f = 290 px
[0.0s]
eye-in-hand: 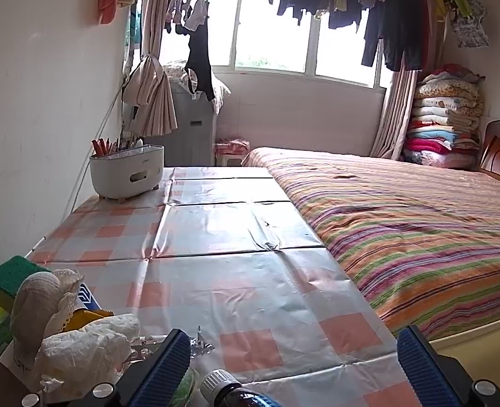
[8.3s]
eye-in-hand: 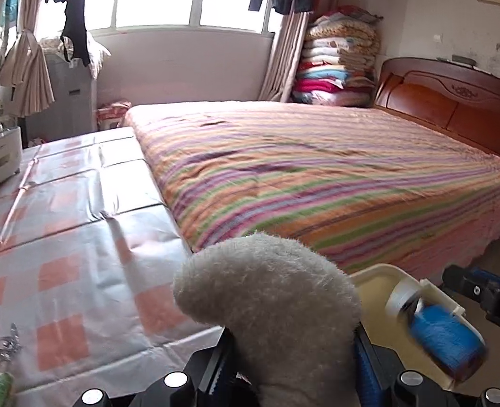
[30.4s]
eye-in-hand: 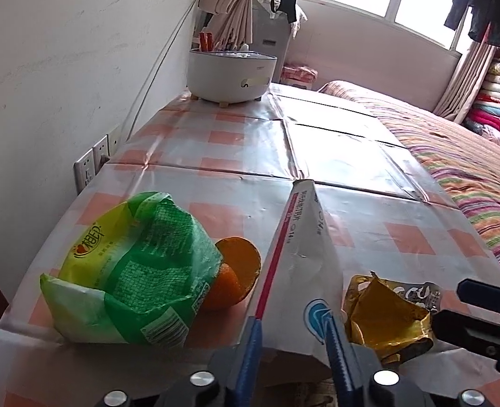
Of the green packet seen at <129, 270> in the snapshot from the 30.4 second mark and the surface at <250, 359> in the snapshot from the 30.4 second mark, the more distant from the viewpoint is the green packet seen at <129, 270> in the snapshot from the 30.4 second mark.
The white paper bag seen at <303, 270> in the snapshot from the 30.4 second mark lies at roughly 0.5ft from the camera.
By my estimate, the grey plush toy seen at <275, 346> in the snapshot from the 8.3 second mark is 0.3ft from the camera.
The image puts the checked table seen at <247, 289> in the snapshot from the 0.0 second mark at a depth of 1.2ft.
